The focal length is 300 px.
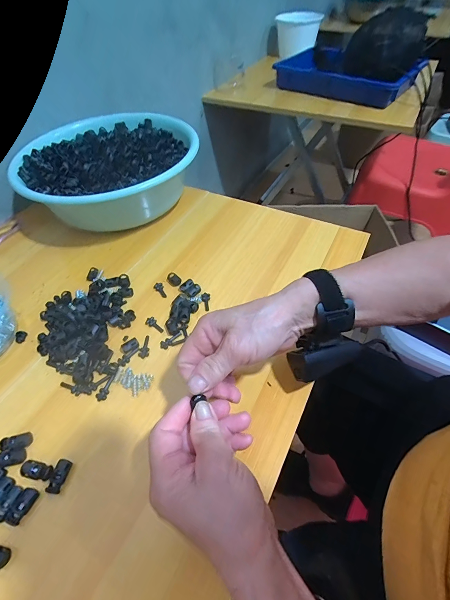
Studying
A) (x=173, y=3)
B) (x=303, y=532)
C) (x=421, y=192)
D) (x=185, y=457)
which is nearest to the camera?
(x=185, y=457)

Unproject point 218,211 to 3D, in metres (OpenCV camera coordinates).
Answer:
(-0.012, -0.157, 0.528)

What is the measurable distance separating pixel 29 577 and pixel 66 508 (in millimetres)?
47

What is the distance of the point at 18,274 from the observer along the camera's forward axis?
0.473 meters

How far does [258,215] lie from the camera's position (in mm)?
511

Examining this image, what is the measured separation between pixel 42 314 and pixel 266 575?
373 millimetres

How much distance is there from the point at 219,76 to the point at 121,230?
75.5 cm

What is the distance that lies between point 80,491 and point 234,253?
0.346m

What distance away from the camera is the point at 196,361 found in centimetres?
26.7

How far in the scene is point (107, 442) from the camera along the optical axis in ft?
0.981

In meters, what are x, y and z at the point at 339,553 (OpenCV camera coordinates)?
(0.135, 0.299, 0.358)

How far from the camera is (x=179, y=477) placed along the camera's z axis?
0.207m

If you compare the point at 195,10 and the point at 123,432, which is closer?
the point at 123,432

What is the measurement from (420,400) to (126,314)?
38.9cm

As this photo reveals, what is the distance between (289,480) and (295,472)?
0.023 meters

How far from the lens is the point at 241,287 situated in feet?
1.416

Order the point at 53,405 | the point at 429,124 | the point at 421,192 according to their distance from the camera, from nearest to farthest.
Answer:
the point at 53,405, the point at 421,192, the point at 429,124

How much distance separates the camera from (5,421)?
32.0 cm

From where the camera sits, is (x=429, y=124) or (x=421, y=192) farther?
(x=429, y=124)

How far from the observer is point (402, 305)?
10.67 inches

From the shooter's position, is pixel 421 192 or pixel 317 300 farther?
pixel 421 192

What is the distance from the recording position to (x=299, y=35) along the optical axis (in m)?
0.998

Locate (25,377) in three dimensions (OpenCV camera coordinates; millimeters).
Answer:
(-231, 90, 350)
